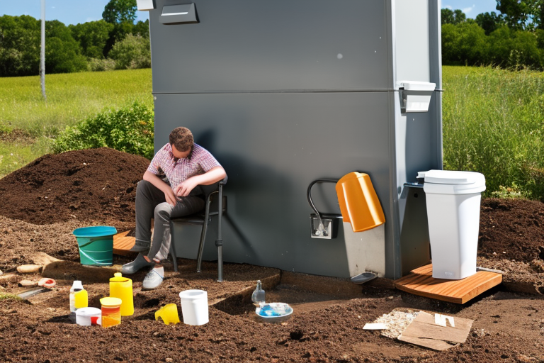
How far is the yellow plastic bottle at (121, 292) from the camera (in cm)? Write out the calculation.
Endpoints: (119, 272), (122, 316)
Actual size ≈ 30.6 cm
Size in pixels = sqrt((122 - 119)^2 + (316 - 272)^2) = 44 px
Focal length ≈ 610 px
Distance = focal length * actual size / size in pixels = 610 * 30.6 / 44 = 424.2 cm
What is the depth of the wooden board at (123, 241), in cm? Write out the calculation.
Endpoints: (128, 230), (128, 256)
Actual size ≈ 25.6 cm
Size in pixels = 256 - 230 = 26 px
Distance = focal length * actual size / size in pixels = 610 * 25.6 / 26 = 600.6 cm
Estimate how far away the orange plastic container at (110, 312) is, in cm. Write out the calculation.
Endpoints: (110, 296), (110, 327)
Actual size ≈ 19.3 cm
Size in pixels = 327 - 296 = 31 px
Distance = focal length * actual size / size in pixels = 610 * 19.3 / 31 = 379.8 cm
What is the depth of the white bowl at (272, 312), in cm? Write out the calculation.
Endpoints: (255, 312), (293, 312)
Actual size ≈ 26.8 cm
Size in pixels = 293 - 255 = 38 px
Distance = focal length * actual size / size in pixels = 610 * 26.8 / 38 = 430.2 cm
